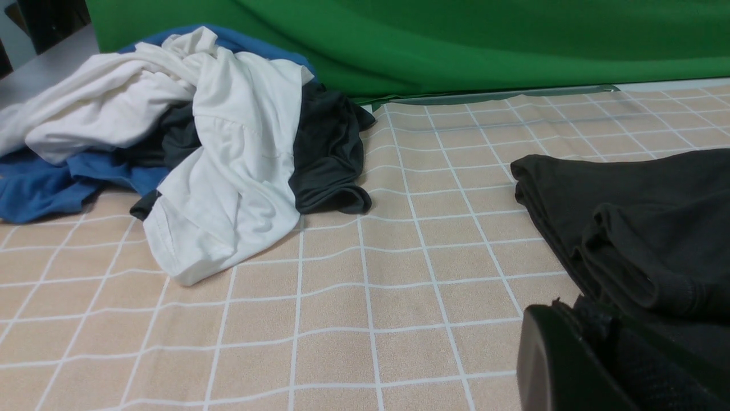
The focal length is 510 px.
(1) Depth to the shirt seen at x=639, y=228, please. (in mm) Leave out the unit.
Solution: 332
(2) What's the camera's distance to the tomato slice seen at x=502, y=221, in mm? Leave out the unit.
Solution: Can't see any tomato slice
